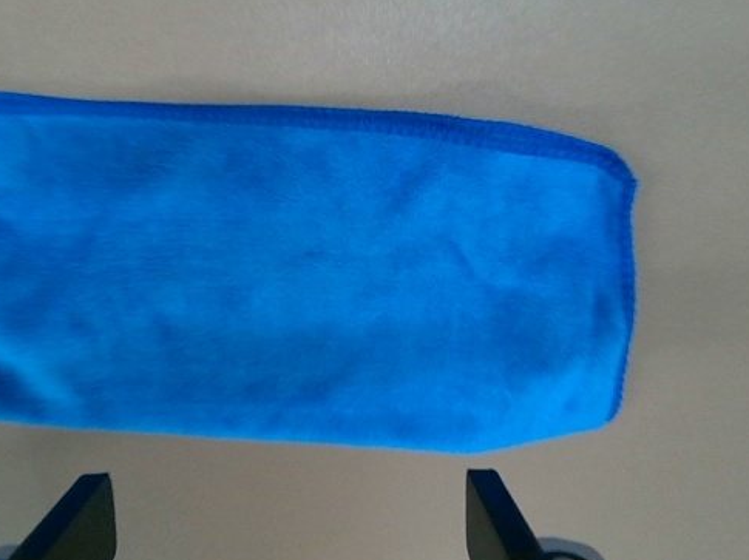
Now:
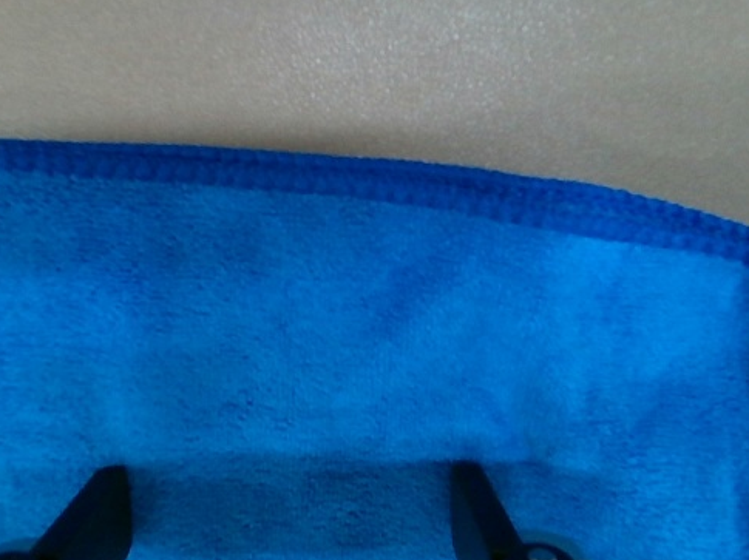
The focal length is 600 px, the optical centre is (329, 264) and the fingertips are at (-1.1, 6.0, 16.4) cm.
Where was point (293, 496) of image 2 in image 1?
[345, 307]
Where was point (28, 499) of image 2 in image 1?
[194, 311]
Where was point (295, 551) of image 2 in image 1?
[347, 340]
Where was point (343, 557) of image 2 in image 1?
[374, 344]
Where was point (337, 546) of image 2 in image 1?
[371, 337]
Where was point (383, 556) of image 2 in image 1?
[397, 343]
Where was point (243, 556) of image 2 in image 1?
[317, 343]
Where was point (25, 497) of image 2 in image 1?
[192, 310]
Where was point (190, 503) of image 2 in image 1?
[287, 311]
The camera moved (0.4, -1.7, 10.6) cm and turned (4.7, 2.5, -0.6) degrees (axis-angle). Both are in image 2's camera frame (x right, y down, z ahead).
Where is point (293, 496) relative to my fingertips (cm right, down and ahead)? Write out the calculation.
Match in image 1: (345, 307)
Lens distortion: small
With the camera's turn undone = (345, 307) rotated by (-4.7, -2.5, 0.6) degrees = (318, 357)
Parallax in y = 357 - 496 = -139 px
Pixels from centre = 357 - 264 = 93 px
Depth = (focal length * move down - pixels from centre * move ahead) / parallax = (600 * (-1.7) - 93 * 10.6) / (-139) = (-1020 - 985.8) / (-139) = -2005.8 / (-139) = 14.4 cm
Right of the camera = (x - centre x) * depth / focal length = (293 - 329) * 14.4 / 600 = -0.9 cm
Down from the camera = (y - centre y) * depth / focal length = (496 - 264) * 14.4 / 600 = 5.6 cm
From the fingertips = (right, down, depth) - fingertips = (-0.9, 5.6, 14.4) - (-1.1, 6.0, 16.4) = (0.2, -0.4, -2.0) cm
Would the fingertips close on that exact spot? yes
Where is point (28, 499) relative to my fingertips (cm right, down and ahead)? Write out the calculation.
Match in image 1: (194, 311)
Lens distortion: small
With the camera's turn undone = (194, 311) rotated by (-4.7, -2.5, 0.6) degrees = (164, 360)
Parallax in y = 360 - 499 = -139 px
Pixels from centre = 360 - 264 = 96 px
Depth = (focal length * move down - pixels from centre * move ahead) / parallax = (600 * (-1.7) - 96 * 10.6) / (-139) = (-1020 - 1017.6) / (-139) = -2037.6 / (-139) = 14.7 cm
Right of the camera = (x - centre x) * depth / focal length = (28 - 329) * 14.7 / 600 = -7.4 cm
Down from the camera = (y - centre y) * depth / focal length = (499 - 264) * 14.7 / 600 = 5.8 cm
From the fingertips = (right, down, depth) - fingertips = (-7.4, 5.8, 14.7) - (-1.1, 6.0, 16.4) = (-6.3, -0.2, -1.7) cm
Would the fingertips close on that exact spot? no
